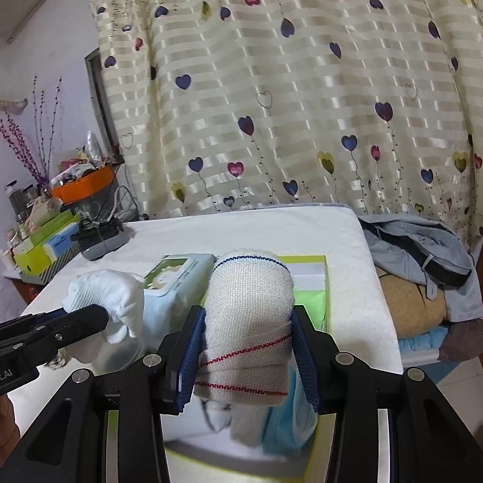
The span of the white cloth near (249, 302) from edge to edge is 3.8 centimetres.
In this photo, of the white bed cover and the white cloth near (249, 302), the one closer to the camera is the white cloth.
